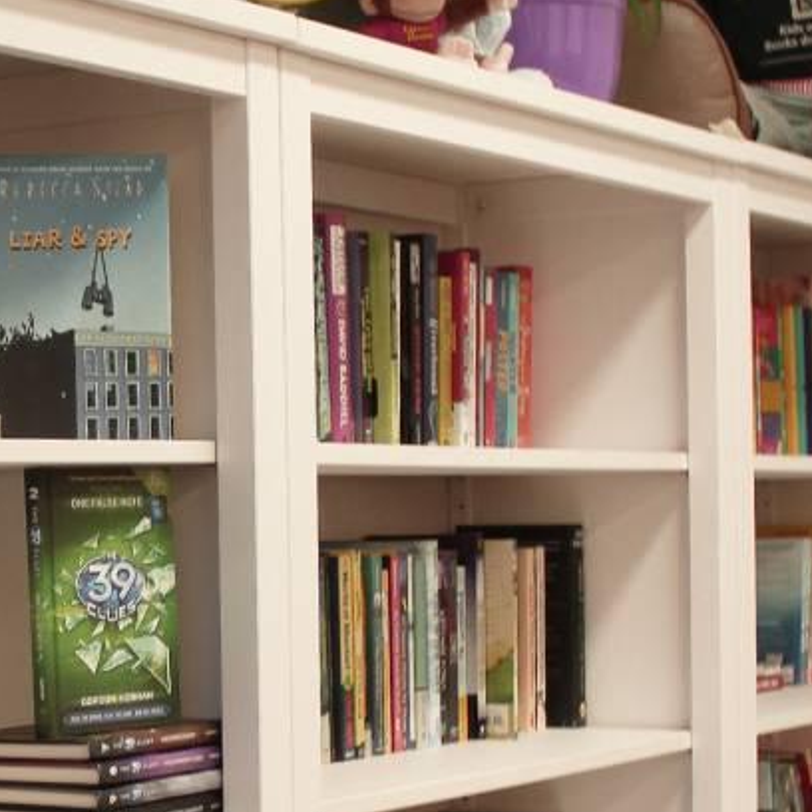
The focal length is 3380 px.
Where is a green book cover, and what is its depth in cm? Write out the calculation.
Pixel: (102, 600)
Opposite edges: (98, 470), (104, 727)
Size in the image = √((104 − 98)² + (727 − 470)²) = 257 px
Real size ≈ 18.1 cm
Depth = focal length × real size / size in the image = 3380 × 18.1 / 257 = 238.0 cm
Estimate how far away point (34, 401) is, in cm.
237.8
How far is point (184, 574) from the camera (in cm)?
245.7
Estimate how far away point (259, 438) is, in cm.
237.9
